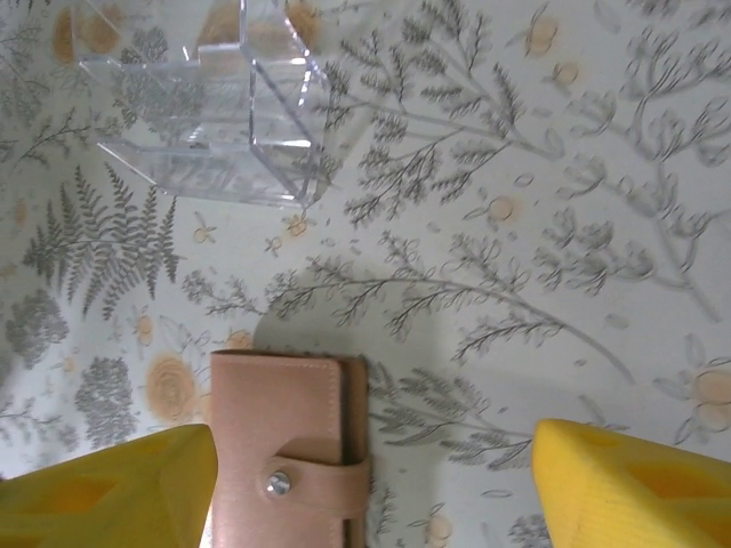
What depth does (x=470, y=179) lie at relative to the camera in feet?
0.59

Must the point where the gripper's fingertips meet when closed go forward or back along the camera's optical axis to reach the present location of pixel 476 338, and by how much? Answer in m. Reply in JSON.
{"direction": "forward", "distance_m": 0.086}

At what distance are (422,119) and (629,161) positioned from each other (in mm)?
82

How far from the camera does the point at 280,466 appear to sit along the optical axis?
0.624 ft

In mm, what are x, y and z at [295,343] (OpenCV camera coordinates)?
(-36, 34, 217)

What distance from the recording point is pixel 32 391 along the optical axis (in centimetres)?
31.2

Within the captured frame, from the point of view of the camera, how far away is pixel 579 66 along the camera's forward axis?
0.16m

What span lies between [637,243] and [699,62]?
6.3 cm

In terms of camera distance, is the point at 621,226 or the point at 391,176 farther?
the point at 391,176

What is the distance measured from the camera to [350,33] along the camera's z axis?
8.10 inches

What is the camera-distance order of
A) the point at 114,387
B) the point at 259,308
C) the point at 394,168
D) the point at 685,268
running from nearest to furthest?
the point at 685,268 < the point at 394,168 < the point at 259,308 < the point at 114,387

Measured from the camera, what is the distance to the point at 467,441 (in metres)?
0.18

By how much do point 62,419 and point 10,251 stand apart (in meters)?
0.13

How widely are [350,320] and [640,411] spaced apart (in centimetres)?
11.8

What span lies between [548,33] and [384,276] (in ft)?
0.38

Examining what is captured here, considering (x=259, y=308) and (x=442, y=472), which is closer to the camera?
(x=442, y=472)

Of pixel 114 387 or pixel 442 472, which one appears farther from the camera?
pixel 114 387

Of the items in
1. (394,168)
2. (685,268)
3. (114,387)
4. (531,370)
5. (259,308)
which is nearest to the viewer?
(685,268)

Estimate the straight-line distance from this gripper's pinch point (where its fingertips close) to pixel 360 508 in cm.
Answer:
11.2

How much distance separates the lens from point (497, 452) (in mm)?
174

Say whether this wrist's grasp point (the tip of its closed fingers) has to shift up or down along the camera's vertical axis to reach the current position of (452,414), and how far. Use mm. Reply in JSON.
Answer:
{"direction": "down", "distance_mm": 22}

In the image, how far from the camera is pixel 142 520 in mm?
65

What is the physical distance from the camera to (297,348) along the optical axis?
21.6cm

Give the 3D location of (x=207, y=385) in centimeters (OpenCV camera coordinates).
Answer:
(-8.8, 6.1, 24.1)

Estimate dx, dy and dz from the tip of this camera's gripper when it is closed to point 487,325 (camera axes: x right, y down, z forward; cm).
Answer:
(4.6, -1.5, 8.4)

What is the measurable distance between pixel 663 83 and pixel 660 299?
75 millimetres

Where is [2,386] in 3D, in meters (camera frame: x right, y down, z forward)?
(-0.273, 0.084, 0.328)
